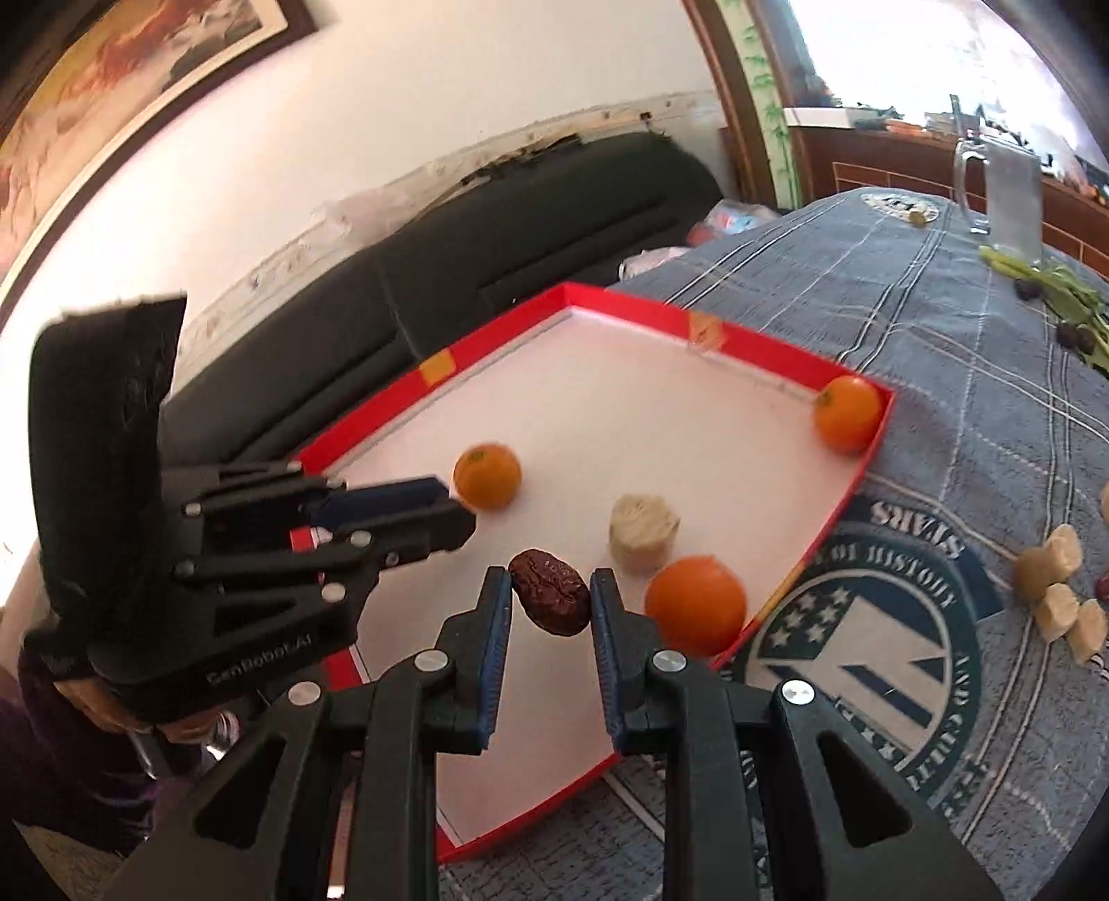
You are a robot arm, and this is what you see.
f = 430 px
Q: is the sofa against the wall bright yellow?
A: no, it's black
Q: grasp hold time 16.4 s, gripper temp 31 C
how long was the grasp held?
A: 16.4 s
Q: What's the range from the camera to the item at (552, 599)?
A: Roughly 11.2 centimetres.
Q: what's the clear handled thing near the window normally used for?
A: holding or pouring drinks
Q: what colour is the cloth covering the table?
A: The tablecloth is greyish blue.
